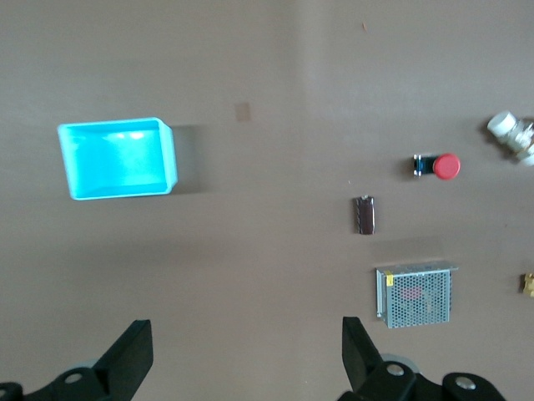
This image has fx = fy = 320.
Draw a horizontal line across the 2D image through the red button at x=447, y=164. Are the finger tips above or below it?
Below.
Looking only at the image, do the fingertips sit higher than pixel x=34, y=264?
No.
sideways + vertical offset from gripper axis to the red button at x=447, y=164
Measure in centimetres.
Right by 27.5 cm, up by 9.2 cm.
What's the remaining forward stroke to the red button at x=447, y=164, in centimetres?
Roughly 32.4 cm.
